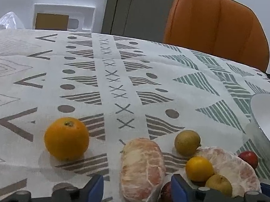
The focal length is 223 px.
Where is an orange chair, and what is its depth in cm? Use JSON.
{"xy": [218, 26], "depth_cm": 73.1}
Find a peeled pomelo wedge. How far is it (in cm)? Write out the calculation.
Location: (142, 170)
Endpoints: (120, 172), (165, 174)
Size in the image = √((165 − 120)² + (174 − 172)²) = 45 px
Physical size ≈ 3.8 cm
Depth = focal length × physical size ÷ size in the image = 223 × 3.8 ÷ 45 = 18.8 cm
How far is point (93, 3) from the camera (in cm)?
139.8
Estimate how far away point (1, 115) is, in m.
0.200
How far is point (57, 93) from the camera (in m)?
0.247
